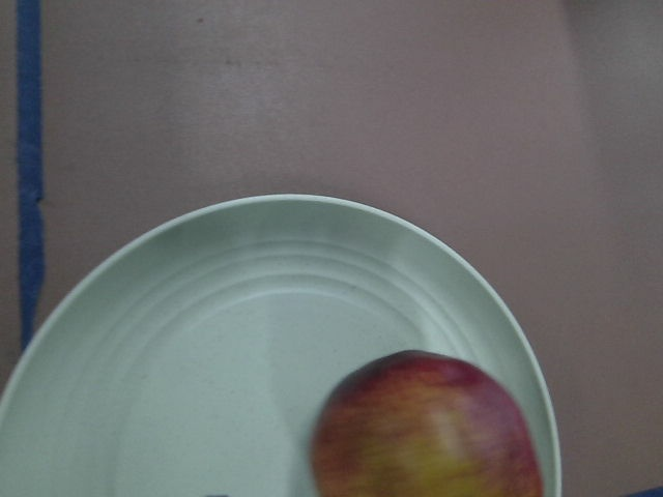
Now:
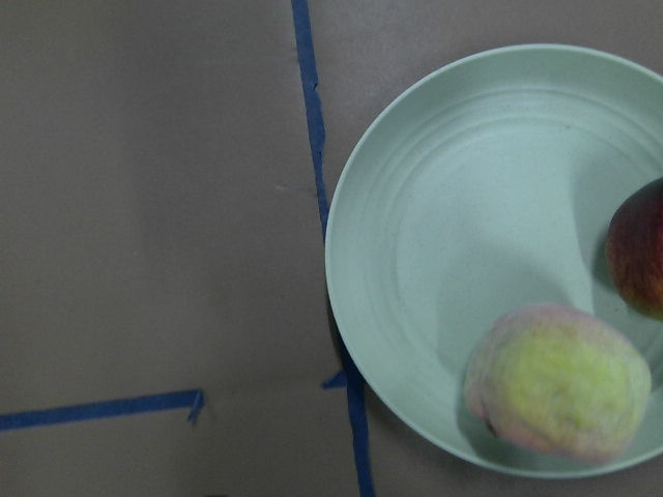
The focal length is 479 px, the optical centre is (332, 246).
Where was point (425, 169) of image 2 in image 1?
[171, 334]
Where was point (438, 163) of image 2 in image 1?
[191, 326]
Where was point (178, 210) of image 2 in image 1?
out of view
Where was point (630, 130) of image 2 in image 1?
[421, 302]
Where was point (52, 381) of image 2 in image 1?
out of view
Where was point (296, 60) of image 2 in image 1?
[13, 163]
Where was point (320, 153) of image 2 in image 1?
[31, 297]
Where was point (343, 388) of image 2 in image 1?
out of view
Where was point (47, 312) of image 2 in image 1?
out of view
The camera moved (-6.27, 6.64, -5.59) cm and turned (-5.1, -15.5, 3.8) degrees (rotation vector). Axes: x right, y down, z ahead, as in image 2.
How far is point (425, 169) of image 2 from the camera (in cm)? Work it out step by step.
Same point in image 1: (171, 334)
Lens distortion: small
With the camera's turn undone = (171, 334) rotated by (5.1, 15.5, -3.8) degrees = (312, 293)
Disparity in y = 293 - 169 = 124 px
Pixels from centre = 293 - 246 = 47 px
Depth = (focal length · move down - pixels from centre · move ahead) / disparity = (479 · 6.64 - 47 · (-5.59)) / 124 = (3180.56 - (-262.73)) / 124 = 3443.29 / 124 = 27.8 cm
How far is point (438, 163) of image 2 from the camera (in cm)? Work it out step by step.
Same point in image 1: (191, 326)
Lens distortion: small
With the camera's turn undone = (191, 326) rotated by (5.1, 15.5, -3.8) degrees = (329, 285)
Disparity in y = 285 - 163 = 122 px
Pixels from centre = 285 - 246 = 39 px
Depth = (focal length · move down - pixels from centre · move ahead) / disparity = (479 · 6.64 - 39 · (-5.59)) / 122 = (3180.56 - (-218.01)) / 122 = 3398.57 / 122 = 27.9 cm
